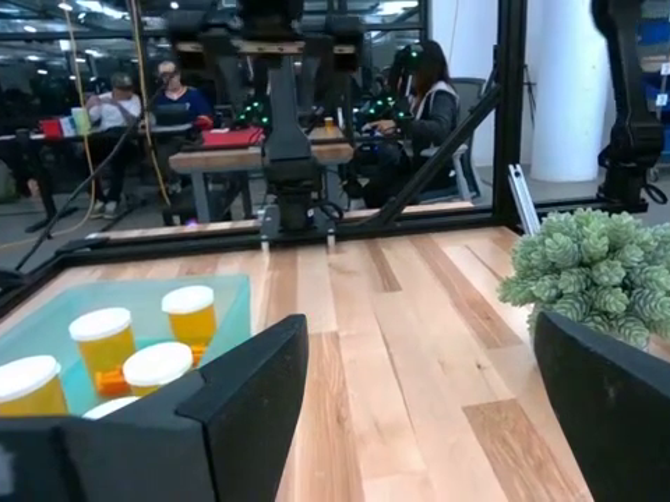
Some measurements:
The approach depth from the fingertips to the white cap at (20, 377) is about 16.3 centimeters.
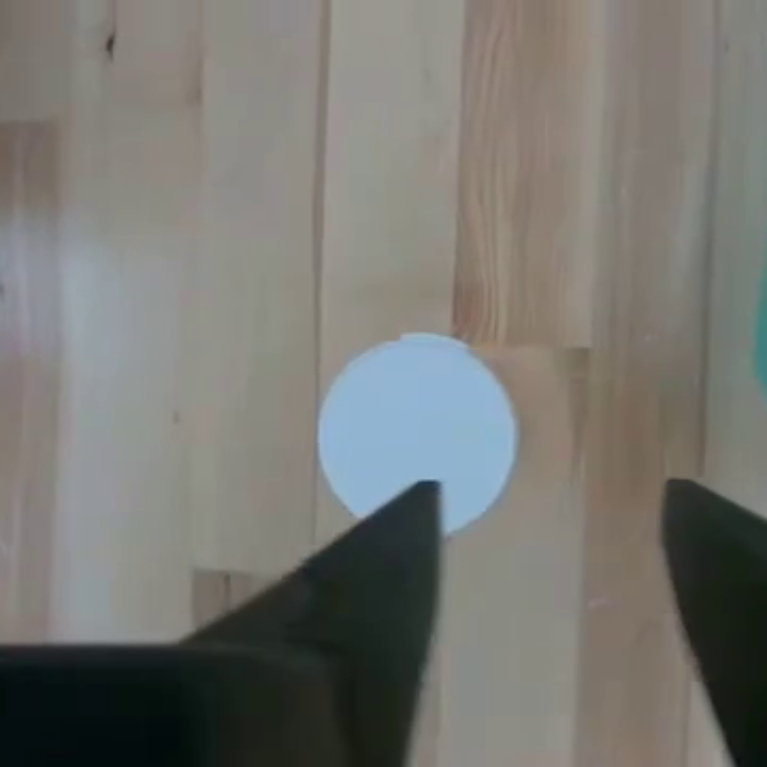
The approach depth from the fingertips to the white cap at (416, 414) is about 5.0 centimeters.
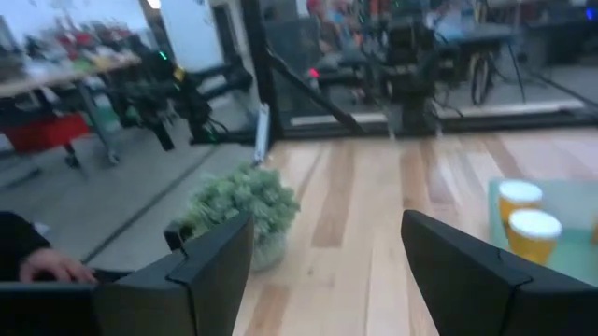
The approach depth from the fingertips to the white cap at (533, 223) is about 19.4 centimeters.
